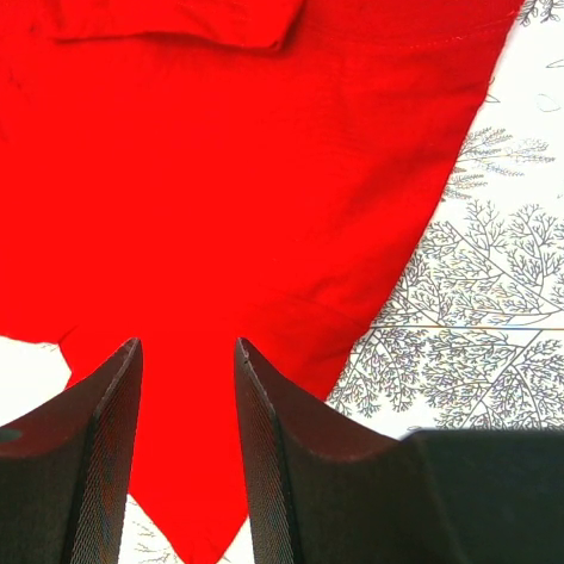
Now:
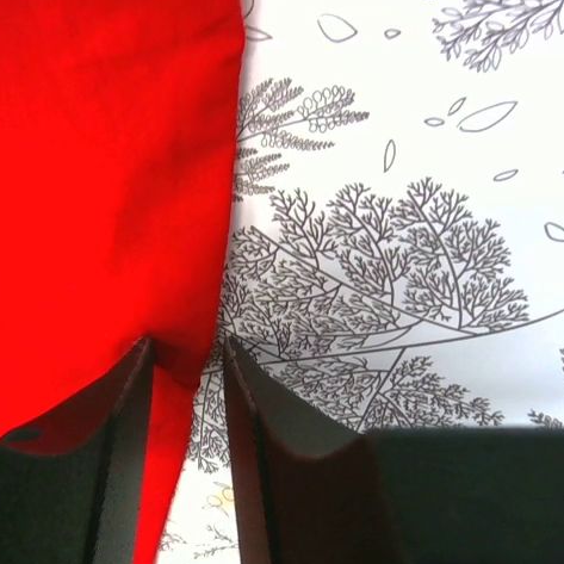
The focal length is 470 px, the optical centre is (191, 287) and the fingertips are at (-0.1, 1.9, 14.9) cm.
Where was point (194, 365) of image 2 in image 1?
[363, 320]
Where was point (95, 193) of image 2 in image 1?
[340, 177]
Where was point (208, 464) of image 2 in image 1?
[344, 408]
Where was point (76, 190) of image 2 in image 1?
[325, 173]
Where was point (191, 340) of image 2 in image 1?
[366, 301]
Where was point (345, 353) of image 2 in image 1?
[492, 327]
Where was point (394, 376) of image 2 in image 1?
[527, 352]
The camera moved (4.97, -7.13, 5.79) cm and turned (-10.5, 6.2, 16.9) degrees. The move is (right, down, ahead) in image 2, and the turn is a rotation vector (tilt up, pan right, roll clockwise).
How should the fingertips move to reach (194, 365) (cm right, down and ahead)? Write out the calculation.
Same point in image 1: (363, 320)
Lens distortion: small
Without the rotation = (363, 320) rotated by (10.5, -6.2, -16.9) degrees = (299, 192)
Parallax in y = 192 − 365 = -173 px
Pixels from centre = 192 − 287 = -95 px
Depth = (focal length × move down − pixels from centre × move ahead) ÷ parallax = (470 × (-7.13) − (-95) × 5.79) ÷ (-173) = (-3351.1 − (-550.05)) ÷ (-173) = -2801.05 ÷ (-173) = 16.2 cm
Right of the camera = (x − centre x) × depth ÷ focal length = (194 − 191) × 16.2 ÷ 470 = 0.1 cm
Down from the camera = (y − centre y) × depth ÷ focal length = (365 − 287) × 16.2 ÷ 470 = 2.7 cm
Offset = (right, down, depth) − fingertips = (0.1, 2.7, 16.2) − (-0.1, 1.9, 14.9) = (0.2, 0.8, 1.3) cm
Between the fingers? maybe
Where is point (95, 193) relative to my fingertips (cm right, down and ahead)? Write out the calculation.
Same point in image 1: (340, 177)
Lens distortion: small
Without the rotation = (340, 177) rotated by (10.5, -6.2, -16.9) degrees = (242, 52)
Parallax in x = 242 − 95 = 147 px
Pixels from centre = 242 − 191 = 51 px
Depth = (focal length × move right − pixels from centre × move ahead) ÷ parallax = (470 × 4.97 − 51 × 5.79) ÷ 147 = (2335.9 − 295.29) ÷ 147 = 2040.61 ÷ 147 = 13.9 cm
Right of the camera = (x − centre x) × depth ÷ focal length = (95 − 191) × 13.9 ÷ 470 = -2.8 cm
Down from the camera = (y − centre y) × depth ÷ focal length = (193 − 287) × 13.9 ÷ 470 = -2.8 cm
Offset = (right, down, depth) − fingertips = (-2.8, -2.8, 13.9) − (-0.1, 1.9, 14.9) = (-2.7, -4.7, -1.0) cm
Between the fingers? no
